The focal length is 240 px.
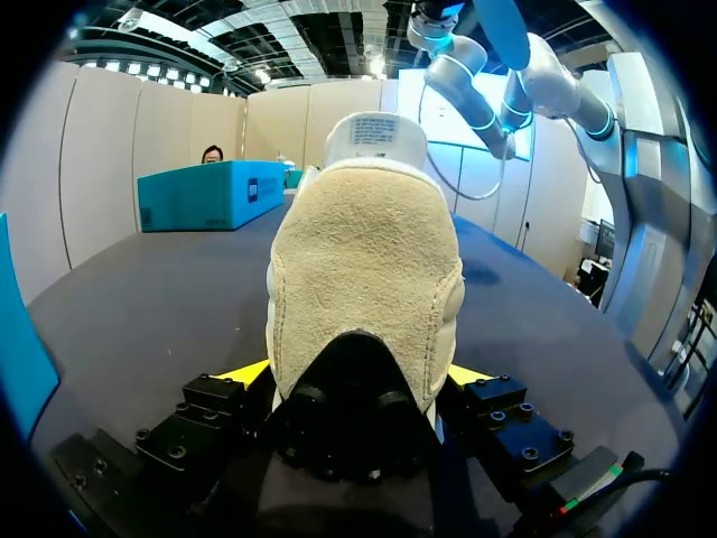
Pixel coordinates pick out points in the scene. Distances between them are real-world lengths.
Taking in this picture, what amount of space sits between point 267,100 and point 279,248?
299.2 centimetres

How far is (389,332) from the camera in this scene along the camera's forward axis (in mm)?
73

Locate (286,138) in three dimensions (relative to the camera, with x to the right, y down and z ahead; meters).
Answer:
(-0.768, -1.496, 2.214)

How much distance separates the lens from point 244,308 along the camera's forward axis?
19.7 cm

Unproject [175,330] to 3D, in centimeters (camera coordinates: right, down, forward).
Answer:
(-15.3, 4.7, 15.3)

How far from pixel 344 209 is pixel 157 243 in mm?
466

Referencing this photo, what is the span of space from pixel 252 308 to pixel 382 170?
0.174 meters

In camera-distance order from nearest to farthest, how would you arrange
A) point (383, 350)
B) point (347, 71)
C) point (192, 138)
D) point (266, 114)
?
1. point (383, 350)
2. point (192, 138)
3. point (266, 114)
4. point (347, 71)

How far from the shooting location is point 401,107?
1.491 meters

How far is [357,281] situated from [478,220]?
2355 mm

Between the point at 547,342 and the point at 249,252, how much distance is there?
15.38 inches

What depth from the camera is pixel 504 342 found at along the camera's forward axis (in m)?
0.177

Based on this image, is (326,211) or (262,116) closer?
(326,211)

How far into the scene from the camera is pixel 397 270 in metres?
0.075

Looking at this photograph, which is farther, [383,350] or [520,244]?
[520,244]

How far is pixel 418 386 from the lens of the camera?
73 mm

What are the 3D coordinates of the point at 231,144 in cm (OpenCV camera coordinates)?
(-148.0, -154.9, 221.4)

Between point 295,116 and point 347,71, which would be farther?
point 347,71

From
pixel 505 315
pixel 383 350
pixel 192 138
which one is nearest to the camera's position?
pixel 383 350

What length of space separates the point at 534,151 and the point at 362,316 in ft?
8.892

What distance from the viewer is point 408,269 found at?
0.245 feet

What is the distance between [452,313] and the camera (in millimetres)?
79

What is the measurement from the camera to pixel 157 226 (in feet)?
1.330
